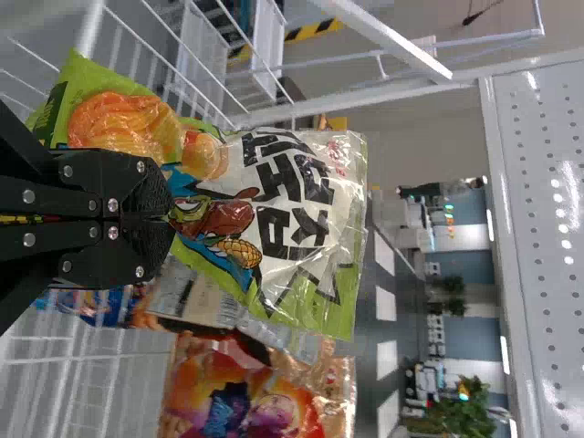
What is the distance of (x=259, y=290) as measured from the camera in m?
0.182

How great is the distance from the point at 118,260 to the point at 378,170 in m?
1.938

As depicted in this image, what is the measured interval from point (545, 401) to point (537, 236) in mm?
149

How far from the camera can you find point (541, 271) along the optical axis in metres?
0.341

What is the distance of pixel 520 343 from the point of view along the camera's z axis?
0.329 metres

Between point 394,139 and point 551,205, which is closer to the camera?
point 551,205

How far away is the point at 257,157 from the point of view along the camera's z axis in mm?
196

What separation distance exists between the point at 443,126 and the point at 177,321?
5.174ft

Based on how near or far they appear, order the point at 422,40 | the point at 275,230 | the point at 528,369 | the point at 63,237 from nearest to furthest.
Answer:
the point at 63,237 < the point at 275,230 < the point at 528,369 < the point at 422,40

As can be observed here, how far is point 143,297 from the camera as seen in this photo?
350 mm

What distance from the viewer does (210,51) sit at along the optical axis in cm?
195.5

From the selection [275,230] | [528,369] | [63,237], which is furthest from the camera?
[528,369]

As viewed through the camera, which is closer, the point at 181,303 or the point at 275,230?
the point at 275,230

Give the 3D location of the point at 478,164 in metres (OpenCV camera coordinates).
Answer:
(0.921, -0.264, 1.806)

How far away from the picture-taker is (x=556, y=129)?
38.0 centimetres

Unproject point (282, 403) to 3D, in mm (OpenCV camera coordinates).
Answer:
(-13, 178, 339)

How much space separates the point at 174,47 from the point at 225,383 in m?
1.864

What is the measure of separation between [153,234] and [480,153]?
6.162 feet

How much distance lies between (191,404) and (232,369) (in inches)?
1.96

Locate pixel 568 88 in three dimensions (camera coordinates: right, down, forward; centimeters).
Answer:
(29.8, -14.2, 39.0)

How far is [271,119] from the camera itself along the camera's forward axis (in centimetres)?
54.1

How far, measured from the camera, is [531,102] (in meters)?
0.399
